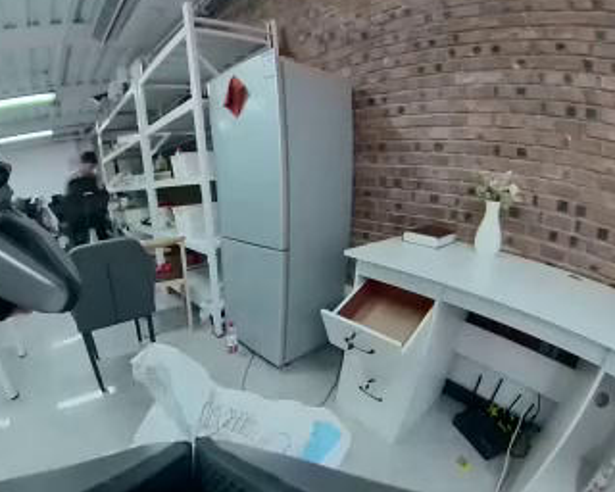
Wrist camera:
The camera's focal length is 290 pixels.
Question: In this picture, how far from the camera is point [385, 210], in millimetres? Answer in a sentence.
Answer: Point [385, 210] has a depth from the camera of 1838 mm.

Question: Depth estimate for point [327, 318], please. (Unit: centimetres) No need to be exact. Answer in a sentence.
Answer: Seen from the camera, point [327, 318] lies at a depth of 115 cm.

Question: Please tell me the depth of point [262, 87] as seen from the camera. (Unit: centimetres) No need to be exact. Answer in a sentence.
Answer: From the viewpoint of this photo, point [262, 87] is 134 cm away.

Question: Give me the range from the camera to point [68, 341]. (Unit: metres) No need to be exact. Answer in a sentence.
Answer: Point [68, 341] sits 1.64 m from the camera.

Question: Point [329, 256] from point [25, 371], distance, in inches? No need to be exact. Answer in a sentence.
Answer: The distance separating point [329, 256] and point [25, 371] is roughly 87 in.

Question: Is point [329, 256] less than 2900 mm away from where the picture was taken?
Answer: yes

